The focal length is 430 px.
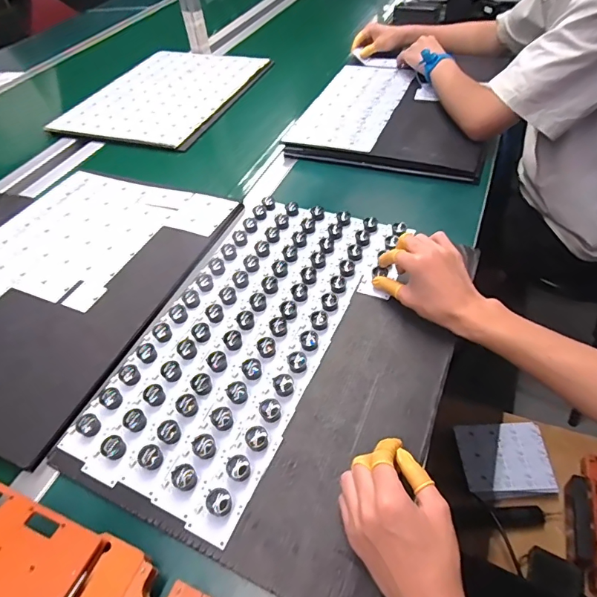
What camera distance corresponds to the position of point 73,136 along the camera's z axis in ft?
3.206

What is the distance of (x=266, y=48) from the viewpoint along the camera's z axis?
2.179 metres

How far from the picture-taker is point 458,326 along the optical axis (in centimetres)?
49.5

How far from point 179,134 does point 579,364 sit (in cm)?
82.2

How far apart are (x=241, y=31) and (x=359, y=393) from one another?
222.4cm

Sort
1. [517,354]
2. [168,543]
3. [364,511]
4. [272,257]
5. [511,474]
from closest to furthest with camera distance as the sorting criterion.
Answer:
[364,511] < [168,543] < [517,354] < [272,257] < [511,474]

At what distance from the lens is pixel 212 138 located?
1.315m

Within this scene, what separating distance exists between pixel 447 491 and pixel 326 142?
2.363 ft

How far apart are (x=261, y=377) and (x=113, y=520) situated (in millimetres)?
200

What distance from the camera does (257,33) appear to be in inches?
85.00

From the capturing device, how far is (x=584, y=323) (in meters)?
1.304

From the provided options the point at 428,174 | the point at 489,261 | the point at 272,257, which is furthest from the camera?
the point at 489,261

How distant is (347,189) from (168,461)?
1.818ft

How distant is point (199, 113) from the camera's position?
964 millimetres

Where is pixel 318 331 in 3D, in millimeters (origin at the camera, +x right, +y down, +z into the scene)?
(25, 41, 533)

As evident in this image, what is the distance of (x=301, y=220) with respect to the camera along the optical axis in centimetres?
69.1

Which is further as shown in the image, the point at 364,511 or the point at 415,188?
the point at 415,188

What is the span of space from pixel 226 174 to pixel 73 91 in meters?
1.430

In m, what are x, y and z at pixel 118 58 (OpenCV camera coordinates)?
(-0.884, -1.179, 2.114)

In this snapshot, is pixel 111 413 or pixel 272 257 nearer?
pixel 111 413

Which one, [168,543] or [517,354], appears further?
[517,354]

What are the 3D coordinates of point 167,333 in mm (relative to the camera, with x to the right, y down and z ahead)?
(-167, 44, 549)

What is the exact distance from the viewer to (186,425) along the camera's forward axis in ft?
1.530
